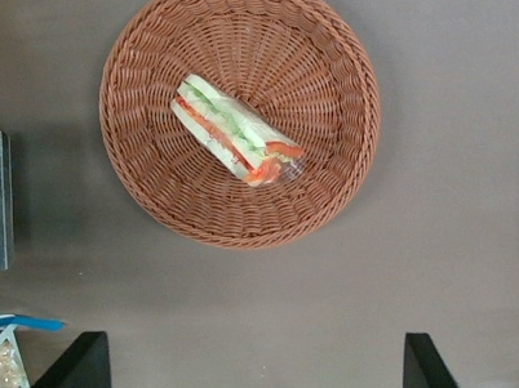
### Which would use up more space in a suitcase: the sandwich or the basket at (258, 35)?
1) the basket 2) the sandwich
1

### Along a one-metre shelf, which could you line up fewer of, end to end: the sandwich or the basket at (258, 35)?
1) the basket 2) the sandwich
1

